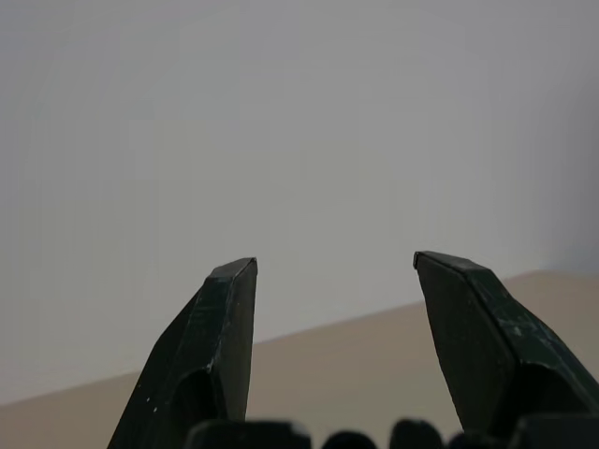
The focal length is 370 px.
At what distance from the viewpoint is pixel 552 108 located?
804mm

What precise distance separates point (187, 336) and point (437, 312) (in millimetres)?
58

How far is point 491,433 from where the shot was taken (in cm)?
6.7

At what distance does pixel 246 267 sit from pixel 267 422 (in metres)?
0.04

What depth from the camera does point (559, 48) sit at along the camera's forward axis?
2.595 feet

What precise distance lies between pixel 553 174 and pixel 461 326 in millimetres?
935

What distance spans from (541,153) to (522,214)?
14.0 cm

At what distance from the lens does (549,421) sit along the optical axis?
5.4 centimetres

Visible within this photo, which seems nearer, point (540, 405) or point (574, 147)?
point (540, 405)

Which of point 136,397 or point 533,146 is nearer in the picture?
point 136,397

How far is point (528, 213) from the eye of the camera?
826 millimetres

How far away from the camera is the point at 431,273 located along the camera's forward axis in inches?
3.64

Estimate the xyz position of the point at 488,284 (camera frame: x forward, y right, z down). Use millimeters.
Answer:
(73, 38, 12)

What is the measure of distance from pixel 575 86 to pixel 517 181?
251 mm

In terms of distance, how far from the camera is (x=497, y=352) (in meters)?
0.06

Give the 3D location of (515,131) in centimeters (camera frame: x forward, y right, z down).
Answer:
(79.2, 46.7, -20.6)

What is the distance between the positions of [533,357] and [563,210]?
0.98 metres

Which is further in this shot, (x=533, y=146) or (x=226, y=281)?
(x=533, y=146)

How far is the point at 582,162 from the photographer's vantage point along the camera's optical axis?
838mm

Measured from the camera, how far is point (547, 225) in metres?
0.85

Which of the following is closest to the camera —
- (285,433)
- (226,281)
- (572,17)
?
(285,433)

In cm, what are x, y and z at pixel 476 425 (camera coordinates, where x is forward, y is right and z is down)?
(6.9, 3.4, 3.8)

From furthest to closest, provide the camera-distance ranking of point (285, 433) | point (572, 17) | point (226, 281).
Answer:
point (572, 17), point (226, 281), point (285, 433)
